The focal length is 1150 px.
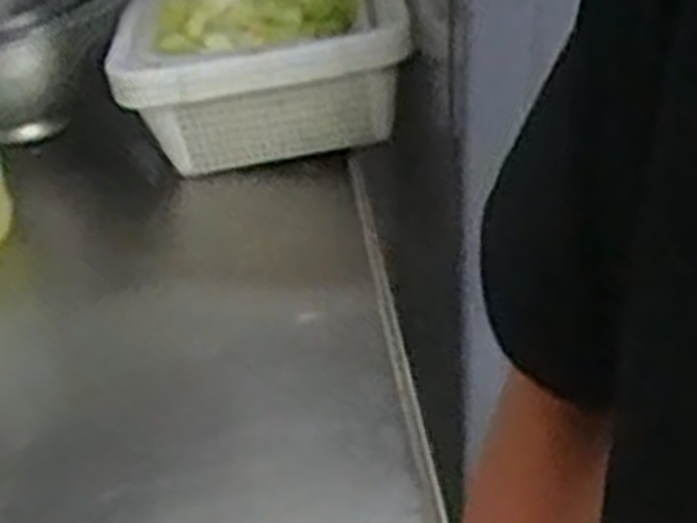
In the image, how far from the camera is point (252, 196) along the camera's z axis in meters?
1.334

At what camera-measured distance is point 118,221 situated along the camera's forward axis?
1.462 metres

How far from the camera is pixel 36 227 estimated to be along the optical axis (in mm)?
1340

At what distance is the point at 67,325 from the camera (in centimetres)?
136.2

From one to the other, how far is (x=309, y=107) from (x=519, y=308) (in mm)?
890

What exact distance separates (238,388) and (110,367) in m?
0.354

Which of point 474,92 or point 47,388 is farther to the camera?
point 47,388

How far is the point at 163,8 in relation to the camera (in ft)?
4.706

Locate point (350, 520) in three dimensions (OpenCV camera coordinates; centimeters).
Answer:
(0.1, 20.6, 90.7)

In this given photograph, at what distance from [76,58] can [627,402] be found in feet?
3.931

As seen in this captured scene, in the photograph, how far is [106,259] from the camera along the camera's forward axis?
144.0 centimetres

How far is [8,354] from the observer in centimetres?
128.1

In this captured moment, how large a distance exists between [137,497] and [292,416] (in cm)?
15.7

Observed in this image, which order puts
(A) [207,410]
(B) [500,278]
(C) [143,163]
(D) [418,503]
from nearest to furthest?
(B) [500,278], (D) [418,503], (A) [207,410], (C) [143,163]

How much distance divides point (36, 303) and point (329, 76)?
41.1 centimetres

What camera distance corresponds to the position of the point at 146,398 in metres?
1.139

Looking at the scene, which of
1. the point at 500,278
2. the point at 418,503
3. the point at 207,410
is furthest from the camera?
the point at 207,410

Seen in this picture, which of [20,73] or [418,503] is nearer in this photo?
[418,503]

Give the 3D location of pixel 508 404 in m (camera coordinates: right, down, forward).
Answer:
(0.070, 0.063, 0.500)

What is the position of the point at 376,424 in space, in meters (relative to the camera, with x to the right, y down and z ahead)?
(0.024, 0.143, 1.004)

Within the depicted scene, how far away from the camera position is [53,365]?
1.332 meters

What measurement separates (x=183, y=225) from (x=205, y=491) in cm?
45.5

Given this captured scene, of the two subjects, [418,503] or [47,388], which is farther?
[47,388]
